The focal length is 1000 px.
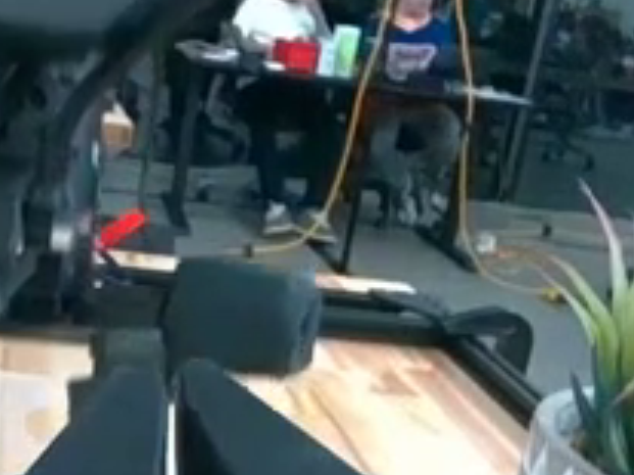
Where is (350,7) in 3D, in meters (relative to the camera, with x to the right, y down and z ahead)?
(0.107, -0.852, 3.830)

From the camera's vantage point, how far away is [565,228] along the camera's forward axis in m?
4.25

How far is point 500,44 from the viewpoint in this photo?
13.388 feet

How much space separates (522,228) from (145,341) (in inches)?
153.85

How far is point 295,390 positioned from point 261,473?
1.973ft

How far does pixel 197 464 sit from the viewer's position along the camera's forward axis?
90 millimetres

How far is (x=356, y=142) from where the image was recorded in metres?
3.62

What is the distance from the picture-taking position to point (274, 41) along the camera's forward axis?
356.2 cm

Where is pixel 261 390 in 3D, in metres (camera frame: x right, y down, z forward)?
(-0.038, 0.101, 0.664)

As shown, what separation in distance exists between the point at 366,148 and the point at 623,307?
333.3cm

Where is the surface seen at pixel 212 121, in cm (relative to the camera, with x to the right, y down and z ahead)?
(-38.0, -41.6, 358.6)

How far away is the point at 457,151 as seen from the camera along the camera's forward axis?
146.36 inches

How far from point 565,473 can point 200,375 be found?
0.869 ft

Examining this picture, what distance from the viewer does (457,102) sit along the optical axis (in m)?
3.68

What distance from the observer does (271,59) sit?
3.55m

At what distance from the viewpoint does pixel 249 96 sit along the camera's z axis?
3.59 metres
